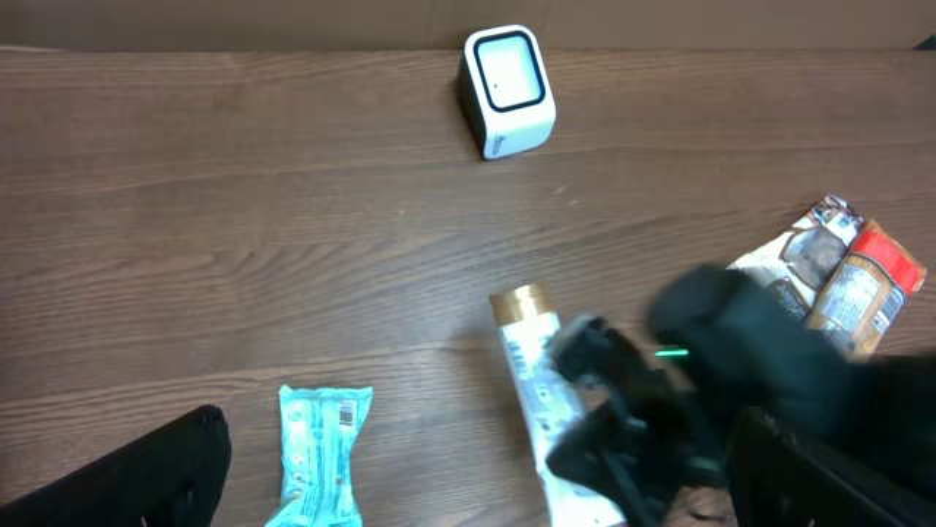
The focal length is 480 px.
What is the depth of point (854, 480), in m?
0.064
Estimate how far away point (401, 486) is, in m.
0.454
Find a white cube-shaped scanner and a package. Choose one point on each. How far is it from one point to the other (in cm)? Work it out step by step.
White cube-shaped scanner: at (505, 94), depth ~ 52.8 cm
Package: at (323, 415), depth ~ 43.9 cm
Gap in the image plane ~ 37.2 cm
Depth gap = 52.8 - 43.9 = 8.9 cm
Straight-line distance = sqrt(gap in the image plane**2 + depth gap**2) = sqrt(37.2**2 + 8.9**2) = 38.2 cm
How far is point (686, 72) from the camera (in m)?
0.682
